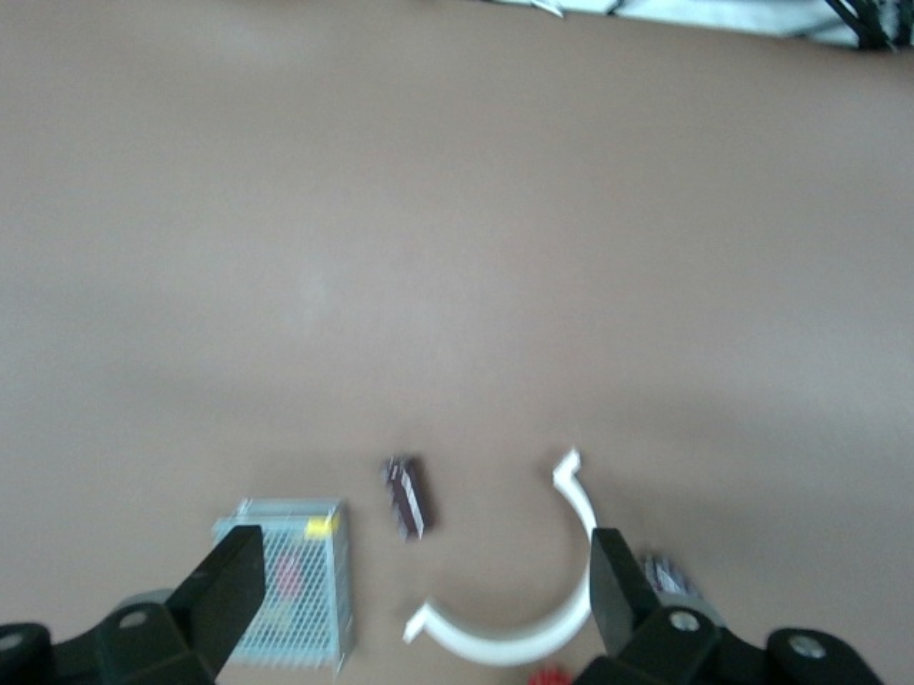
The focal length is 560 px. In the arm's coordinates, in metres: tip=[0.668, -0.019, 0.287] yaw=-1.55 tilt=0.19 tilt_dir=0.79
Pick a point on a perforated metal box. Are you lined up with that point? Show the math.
Perforated metal box: pixel (300, 628)
Where the gripper would land: (498, 440)
Error right in the image: about -0.159 m
Error up in the image: about -0.146 m
Image right, in the arm's axes = (cos(yaw), sin(yaw)) = (cos(-1.55), sin(-1.55)) = (0.021, -1.000)
Image up, in the arm's axes = (-sin(yaw), cos(yaw)) = (1.000, 0.021)
Move = error right * image right + error up * image up = -0.159 * (0.021, -1.000) + (-0.146) * (1.000, 0.021) = (-0.149, 0.156) m
Goal = tip + move = (0.668, -0.019) + (-0.149, 0.156) = (0.519, 0.137) m
Distance to move = sqrt((-0.149)^2 + 0.156^2) = 0.216 m
Lined up (within 0.02 m)? 0.216 >= 0.02, so no
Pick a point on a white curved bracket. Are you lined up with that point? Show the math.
White curved bracket: pixel (531, 642)
Where the gripper would land: (498, 440)
Error right in the image: about 0.024 m
Error up in the image: about -0.156 m
Image right, in the arm's axes = (cos(yaw), sin(yaw)) = (cos(-1.55), sin(-1.55)) = (0.021, -1.000)
Image up, in the arm's axes = (-sin(yaw), cos(yaw)) = (1.000, 0.021)
Move = error right * image right + error up * image up = 0.024 * (0.021, -1.000) + (-0.156) * (1.000, 0.021) = (-0.155, -0.027) m
Goal = tip + move = (0.668, -0.019) + (-0.155, -0.027) = (0.513, -0.046) m
Distance to move = sqrt((-0.155)^2 + (-0.027)^2) = 0.157 m
Lined up (within 0.02 m)? 0.157 >= 0.02, so no
